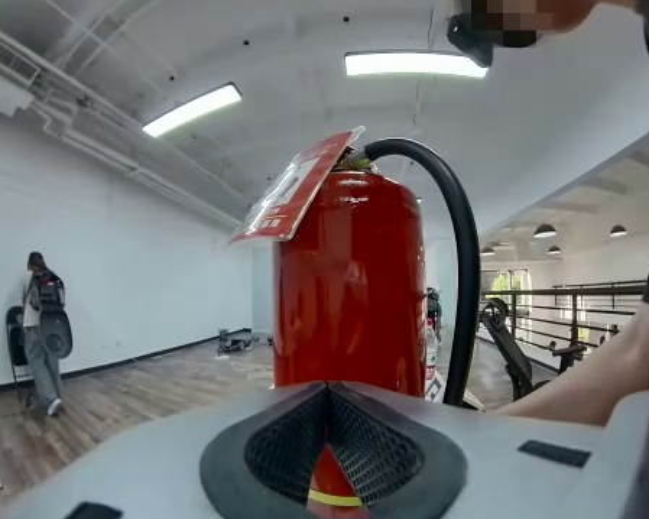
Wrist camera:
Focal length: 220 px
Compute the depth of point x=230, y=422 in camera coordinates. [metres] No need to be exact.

Around 0.06 m

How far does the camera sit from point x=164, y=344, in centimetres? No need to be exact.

Around 326 cm

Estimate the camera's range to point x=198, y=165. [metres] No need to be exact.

Around 3.25 m

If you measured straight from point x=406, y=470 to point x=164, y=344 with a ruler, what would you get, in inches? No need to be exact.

Around 180 in

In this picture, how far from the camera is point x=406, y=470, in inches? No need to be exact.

Around 2 in

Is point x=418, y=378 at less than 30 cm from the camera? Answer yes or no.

Yes

